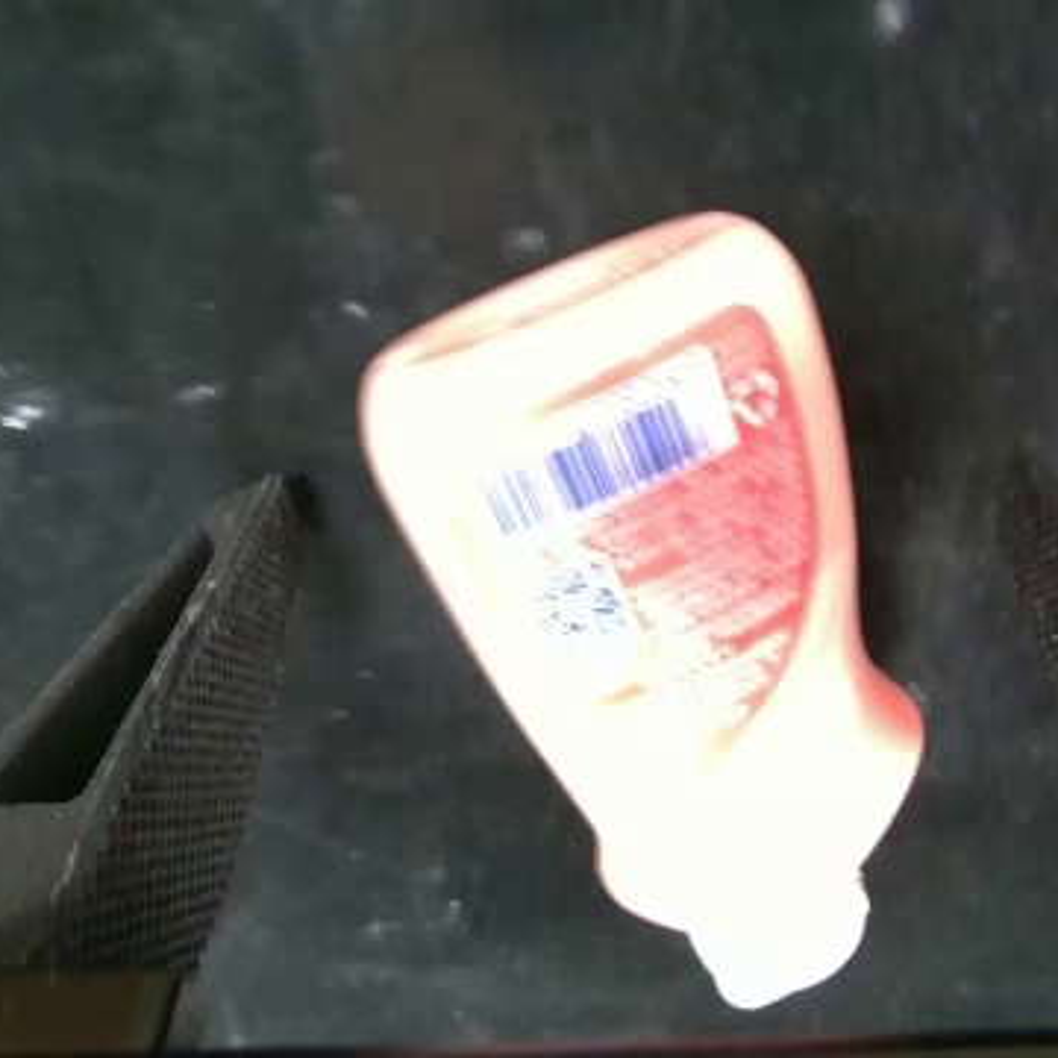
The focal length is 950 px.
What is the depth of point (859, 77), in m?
0.12
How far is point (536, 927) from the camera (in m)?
0.16
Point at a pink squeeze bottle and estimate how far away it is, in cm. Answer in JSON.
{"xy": [645, 603], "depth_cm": 11.6}
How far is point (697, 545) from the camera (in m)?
0.12
